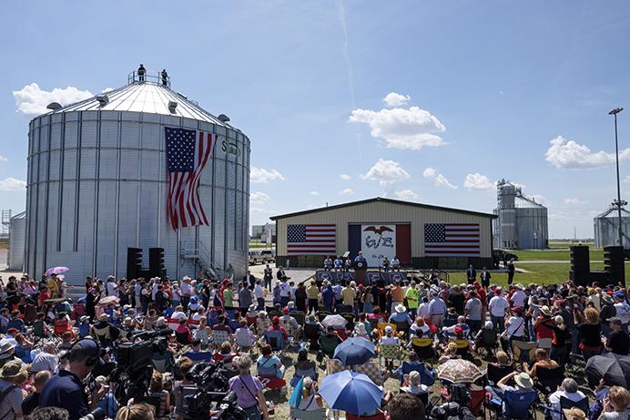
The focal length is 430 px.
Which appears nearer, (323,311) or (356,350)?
(356,350)

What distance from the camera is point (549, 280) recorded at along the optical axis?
99.3 feet

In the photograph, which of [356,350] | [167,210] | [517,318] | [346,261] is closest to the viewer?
[356,350]

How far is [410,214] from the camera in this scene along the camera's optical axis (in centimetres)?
4088

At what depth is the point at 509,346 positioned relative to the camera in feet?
38.7

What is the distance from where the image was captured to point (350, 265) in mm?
39625

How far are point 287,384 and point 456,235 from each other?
32.9 m

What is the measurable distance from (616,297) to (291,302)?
10.8m

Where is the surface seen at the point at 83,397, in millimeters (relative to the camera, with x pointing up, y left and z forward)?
(-1904, 2353, 4391)

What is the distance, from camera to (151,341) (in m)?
6.16

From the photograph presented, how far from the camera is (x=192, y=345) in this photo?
30.8 ft

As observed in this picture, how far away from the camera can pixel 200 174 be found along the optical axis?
29.0m

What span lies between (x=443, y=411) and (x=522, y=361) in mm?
6472

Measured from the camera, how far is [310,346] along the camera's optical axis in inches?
494

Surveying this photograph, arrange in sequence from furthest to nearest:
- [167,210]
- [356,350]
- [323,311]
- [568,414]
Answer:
1. [167,210]
2. [323,311]
3. [356,350]
4. [568,414]

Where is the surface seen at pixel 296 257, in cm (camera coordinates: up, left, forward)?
(-464, 183, 4241)

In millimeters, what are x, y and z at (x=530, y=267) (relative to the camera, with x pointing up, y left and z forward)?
(-5497, -20635, 41438)

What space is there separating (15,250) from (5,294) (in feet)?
99.6

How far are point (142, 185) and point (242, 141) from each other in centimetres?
920

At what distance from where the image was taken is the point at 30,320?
15.3m

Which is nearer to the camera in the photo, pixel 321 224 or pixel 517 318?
pixel 517 318

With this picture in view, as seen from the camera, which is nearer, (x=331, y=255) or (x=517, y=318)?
(x=517, y=318)

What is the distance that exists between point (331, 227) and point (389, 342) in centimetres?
3115
